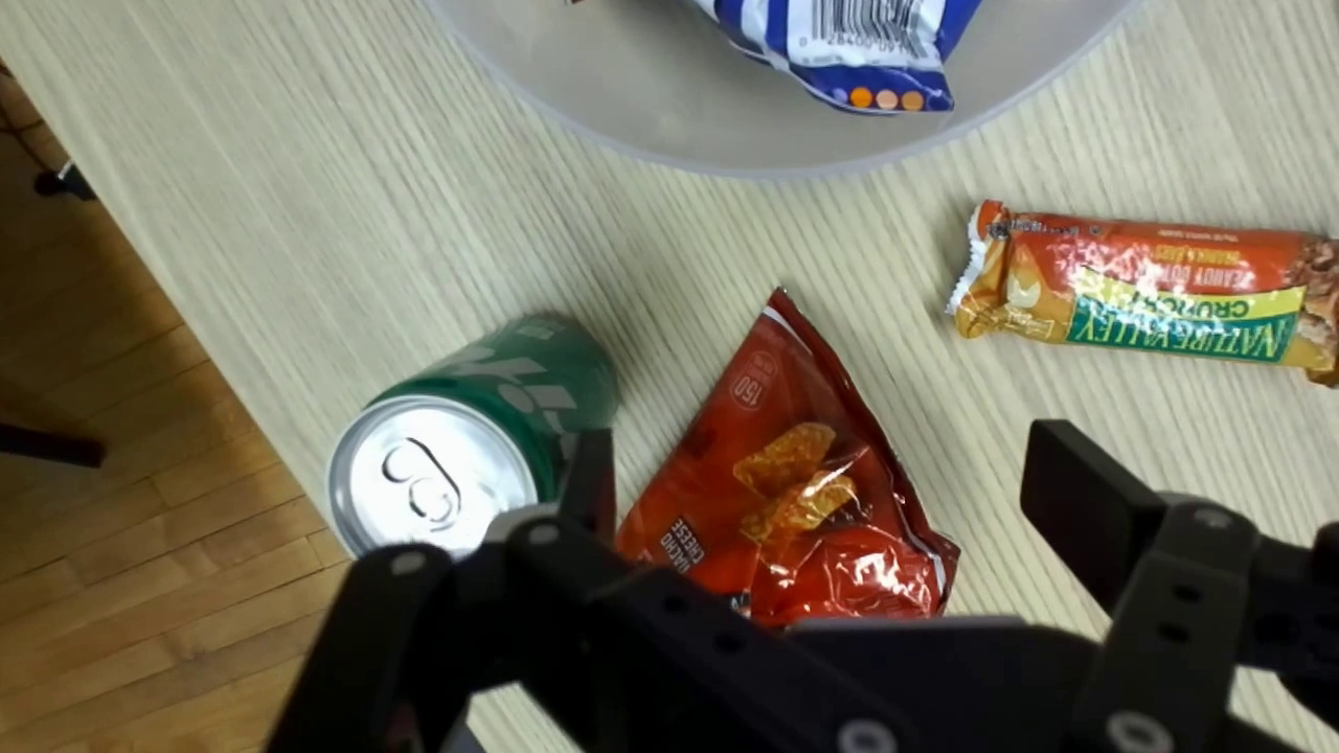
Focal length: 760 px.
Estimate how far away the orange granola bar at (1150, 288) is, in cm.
23.2
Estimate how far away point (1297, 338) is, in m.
0.23
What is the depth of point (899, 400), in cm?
27.8
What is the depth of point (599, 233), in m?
0.27
